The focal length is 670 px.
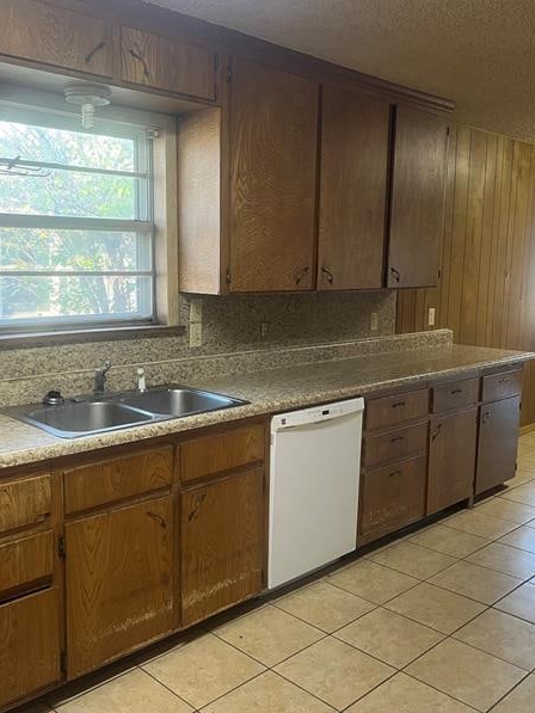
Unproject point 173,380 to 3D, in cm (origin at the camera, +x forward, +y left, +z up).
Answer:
(298, 42, -11)

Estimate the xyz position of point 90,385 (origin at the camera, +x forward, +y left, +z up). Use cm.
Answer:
(270, 72, -12)

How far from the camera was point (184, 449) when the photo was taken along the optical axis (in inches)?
93.2

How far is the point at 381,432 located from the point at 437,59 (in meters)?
1.75

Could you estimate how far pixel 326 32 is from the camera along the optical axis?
2.71 m

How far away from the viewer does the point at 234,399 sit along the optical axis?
8.75ft

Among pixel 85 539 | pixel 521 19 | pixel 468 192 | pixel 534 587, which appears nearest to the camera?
pixel 85 539

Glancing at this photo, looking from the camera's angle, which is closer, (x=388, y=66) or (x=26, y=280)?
(x=26, y=280)

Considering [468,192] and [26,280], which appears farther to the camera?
[468,192]

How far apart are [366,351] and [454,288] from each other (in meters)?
1.16

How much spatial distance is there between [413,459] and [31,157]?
2287 millimetres

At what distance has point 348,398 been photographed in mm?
2965

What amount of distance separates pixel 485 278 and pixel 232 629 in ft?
11.2

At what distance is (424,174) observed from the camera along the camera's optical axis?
3736 mm

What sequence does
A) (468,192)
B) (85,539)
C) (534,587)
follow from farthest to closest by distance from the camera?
1. (468,192)
2. (534,587)
3. (85,539)

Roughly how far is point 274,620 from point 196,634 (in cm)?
32

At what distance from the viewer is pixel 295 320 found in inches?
140

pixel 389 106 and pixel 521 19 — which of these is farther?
pixel 389 106

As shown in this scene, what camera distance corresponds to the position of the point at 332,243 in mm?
3259

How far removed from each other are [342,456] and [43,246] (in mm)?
1553

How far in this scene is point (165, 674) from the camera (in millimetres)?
2331

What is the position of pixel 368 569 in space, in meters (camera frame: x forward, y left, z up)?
(3.16, -0.48, -1.01)

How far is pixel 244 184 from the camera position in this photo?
284 cm
